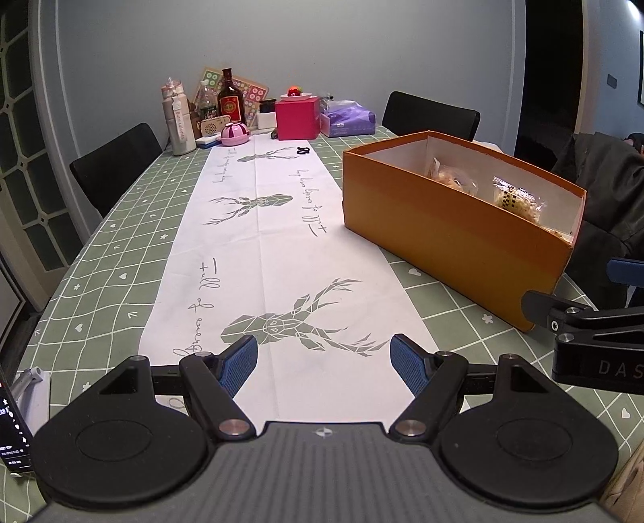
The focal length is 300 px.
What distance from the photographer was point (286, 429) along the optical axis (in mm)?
60

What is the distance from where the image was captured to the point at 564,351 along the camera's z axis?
83mm

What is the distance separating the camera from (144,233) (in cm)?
46.8

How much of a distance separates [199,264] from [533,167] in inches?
20.07

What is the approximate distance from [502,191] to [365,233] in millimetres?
214

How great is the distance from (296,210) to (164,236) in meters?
0.230

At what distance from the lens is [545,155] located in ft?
7.659

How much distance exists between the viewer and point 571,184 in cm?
31.2

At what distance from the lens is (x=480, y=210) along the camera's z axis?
0.259m

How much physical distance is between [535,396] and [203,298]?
33.9 centimetres

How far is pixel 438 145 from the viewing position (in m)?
0.470

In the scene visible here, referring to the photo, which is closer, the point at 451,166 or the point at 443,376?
the point at 443,376

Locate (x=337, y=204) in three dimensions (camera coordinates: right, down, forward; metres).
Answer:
(0.024, -0.108, 0.500)

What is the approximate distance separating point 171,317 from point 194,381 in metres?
0.270

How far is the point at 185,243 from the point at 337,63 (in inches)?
38.13

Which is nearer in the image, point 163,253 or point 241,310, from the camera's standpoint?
point 241,310

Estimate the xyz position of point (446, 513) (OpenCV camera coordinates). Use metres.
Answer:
(0.021, 0.041, 0.034)

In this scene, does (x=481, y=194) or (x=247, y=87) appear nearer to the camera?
(x=481, y=194)

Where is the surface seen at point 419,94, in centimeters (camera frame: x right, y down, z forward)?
(41.4, -75.3, 109.5)

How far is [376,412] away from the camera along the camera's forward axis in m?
0.223

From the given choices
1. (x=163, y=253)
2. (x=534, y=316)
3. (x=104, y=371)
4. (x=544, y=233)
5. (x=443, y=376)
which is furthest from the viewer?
(x=163, y=253)

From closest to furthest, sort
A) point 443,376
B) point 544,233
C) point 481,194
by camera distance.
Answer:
1. point 443,376
2. point 544,233
3. point 481,194

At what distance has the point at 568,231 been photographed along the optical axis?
34.1 cm
